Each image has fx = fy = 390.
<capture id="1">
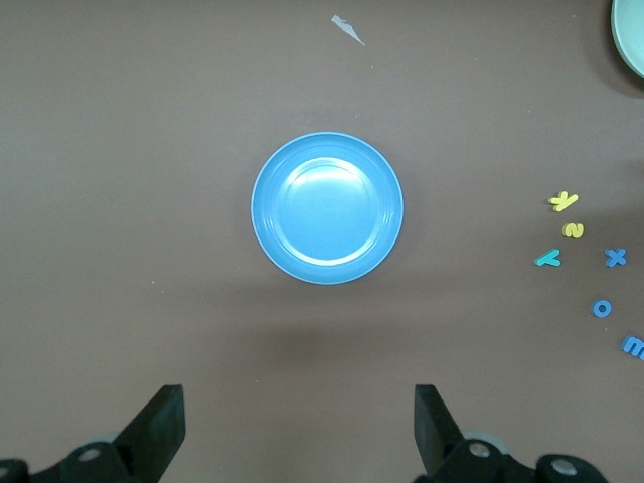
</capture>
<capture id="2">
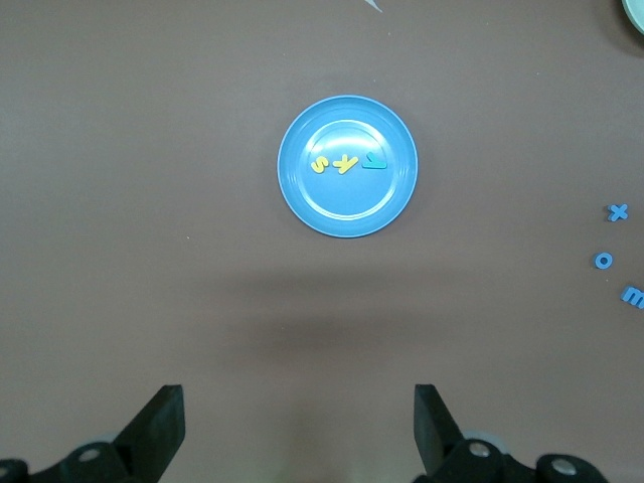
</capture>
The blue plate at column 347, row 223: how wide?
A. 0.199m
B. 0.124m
A. 0.199m

